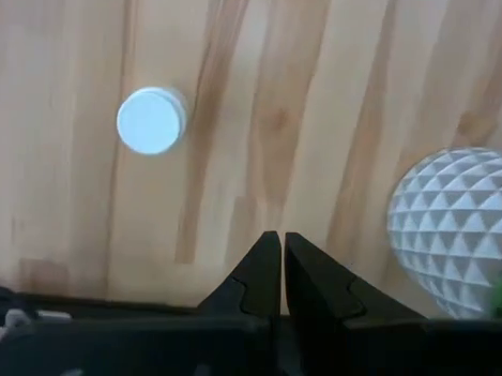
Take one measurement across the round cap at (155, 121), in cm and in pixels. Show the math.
True size ≈ 3.9 cm
Endpoints: (117, 121), (185, 121)
Size in pixels = 185 - 117 = 68 px
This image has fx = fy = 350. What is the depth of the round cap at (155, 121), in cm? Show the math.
Distance = focal length * true size / size in pixels = 350 * 3.9 / 68 = 20.1 cm
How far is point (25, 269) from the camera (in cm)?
29.2
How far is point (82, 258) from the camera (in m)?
0.295
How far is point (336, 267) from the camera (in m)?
0.079
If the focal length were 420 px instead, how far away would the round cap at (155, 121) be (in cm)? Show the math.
Distance = focal length * true size / size in pixels = 420 * 3.9 / 68 = 24.1 cm
